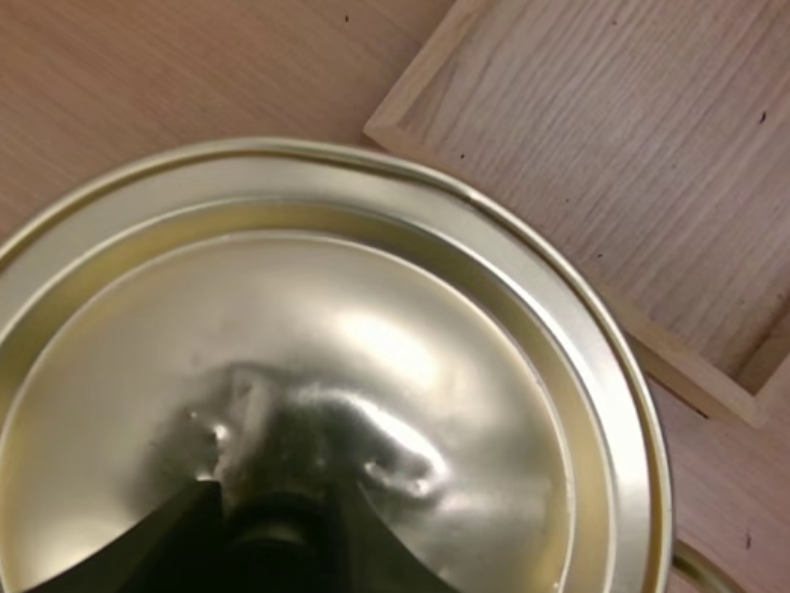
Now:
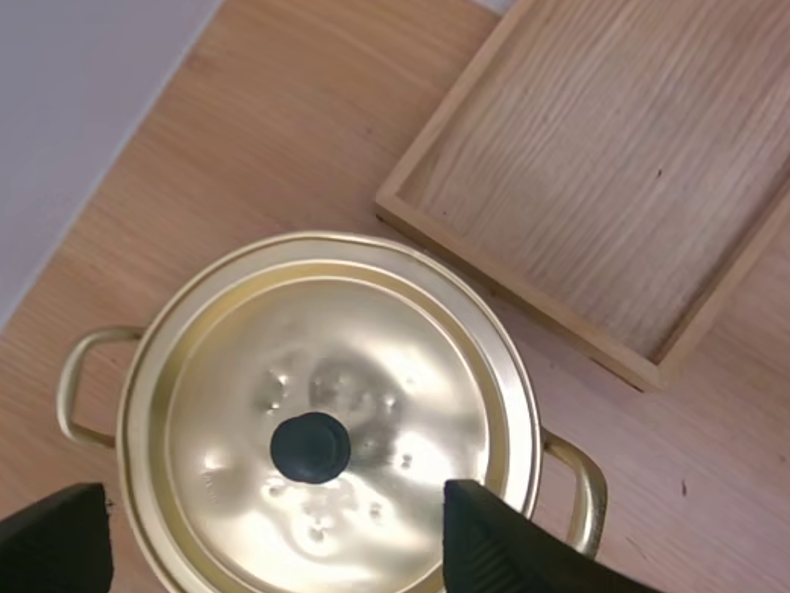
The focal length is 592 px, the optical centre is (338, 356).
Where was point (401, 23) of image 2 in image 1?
out of view
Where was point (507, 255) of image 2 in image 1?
[549, 225]
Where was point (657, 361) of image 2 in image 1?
[752, 389]
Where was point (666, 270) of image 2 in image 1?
[759, 257]
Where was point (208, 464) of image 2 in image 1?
hidden
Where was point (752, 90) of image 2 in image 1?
out of view
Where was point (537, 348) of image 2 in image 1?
hidden
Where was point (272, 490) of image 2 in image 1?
out of view
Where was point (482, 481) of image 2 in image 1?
out of view
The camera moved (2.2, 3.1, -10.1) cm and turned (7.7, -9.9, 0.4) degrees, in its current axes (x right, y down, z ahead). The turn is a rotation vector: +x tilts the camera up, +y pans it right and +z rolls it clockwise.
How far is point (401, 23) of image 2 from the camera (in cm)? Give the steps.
In image 1: out of view, so can't triangulate
Depth ≈ 31.6 cm
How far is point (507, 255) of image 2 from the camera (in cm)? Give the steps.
In image 1: (549, 225)
Lens distortion: small
Without the rotation = (549, 225) rotated by (-7.7, 9.9, -0.4) degrees = (666, 298)
Disparity in x = 666 − 507 = 159 px
Pixels from centre = 666 − 338 = 328 px
Depth = (focal length × move right − pixels from centre × move ahead) ÷ disparity = (592 × 2.2 − 328 × (-10.1)) ÷ 159 = (1302.4 − (-3312.8)) ÷ 159 = 4615.2 ÷ 159 = 29.0 cm
